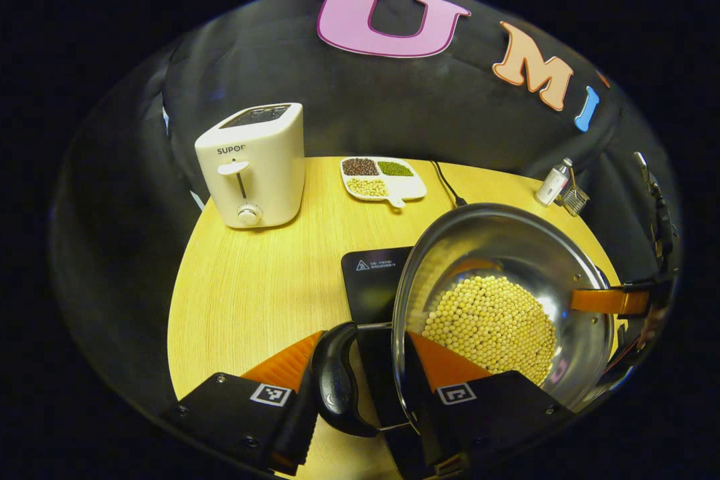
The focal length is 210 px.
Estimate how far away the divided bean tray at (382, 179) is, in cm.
38.0
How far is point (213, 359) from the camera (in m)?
0.15
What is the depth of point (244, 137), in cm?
15.9
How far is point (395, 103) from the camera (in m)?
0.34
